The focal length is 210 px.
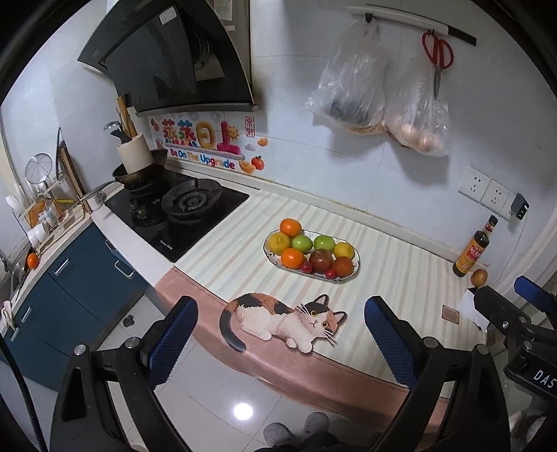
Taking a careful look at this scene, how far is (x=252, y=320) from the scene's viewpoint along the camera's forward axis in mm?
480

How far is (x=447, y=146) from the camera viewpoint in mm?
354

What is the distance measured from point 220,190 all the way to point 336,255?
0.49 m

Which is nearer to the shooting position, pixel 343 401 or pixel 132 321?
pixel 343 401

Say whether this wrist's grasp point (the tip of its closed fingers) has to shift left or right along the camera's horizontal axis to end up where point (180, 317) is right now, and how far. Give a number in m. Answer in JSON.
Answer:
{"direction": "left", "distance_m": 0.049}

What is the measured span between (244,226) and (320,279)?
31.4cm

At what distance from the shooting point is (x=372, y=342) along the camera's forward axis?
0.43 metres

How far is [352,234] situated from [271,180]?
0.38 metres

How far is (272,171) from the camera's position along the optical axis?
80.0cm

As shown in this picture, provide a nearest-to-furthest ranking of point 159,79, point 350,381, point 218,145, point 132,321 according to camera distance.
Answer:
point 350,381 < point 159,79 < point 218,145 < point 132,321

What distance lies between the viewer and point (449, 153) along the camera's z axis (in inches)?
16.53

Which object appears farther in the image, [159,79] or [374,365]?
[159,79]

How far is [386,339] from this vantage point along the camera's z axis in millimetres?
85

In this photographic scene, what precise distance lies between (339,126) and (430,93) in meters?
0.27

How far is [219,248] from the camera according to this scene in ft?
2.11

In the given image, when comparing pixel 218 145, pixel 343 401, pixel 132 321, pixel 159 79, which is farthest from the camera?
pixel 132 321

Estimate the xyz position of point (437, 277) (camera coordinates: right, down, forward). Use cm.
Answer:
(51.2, 13.5, 55.2)

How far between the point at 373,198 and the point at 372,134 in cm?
21.8

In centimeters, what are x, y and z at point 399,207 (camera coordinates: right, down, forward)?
(39.2, -9.6, 61.9)

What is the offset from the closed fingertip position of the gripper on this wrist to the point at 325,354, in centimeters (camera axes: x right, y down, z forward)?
(10.2, 23.0, 28.7)

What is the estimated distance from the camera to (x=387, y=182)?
590 millimetres

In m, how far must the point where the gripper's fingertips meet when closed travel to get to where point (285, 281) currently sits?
0.44

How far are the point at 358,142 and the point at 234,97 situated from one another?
0.41 metres

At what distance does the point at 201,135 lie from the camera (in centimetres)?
85.3

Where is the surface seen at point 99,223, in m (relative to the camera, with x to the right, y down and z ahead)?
(-0.843, -0.061, 0.733)

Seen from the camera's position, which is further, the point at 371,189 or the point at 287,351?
the point at 371,189

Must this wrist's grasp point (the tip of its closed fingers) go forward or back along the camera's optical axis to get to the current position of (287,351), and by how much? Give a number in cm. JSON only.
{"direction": "forward", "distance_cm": 29.4}
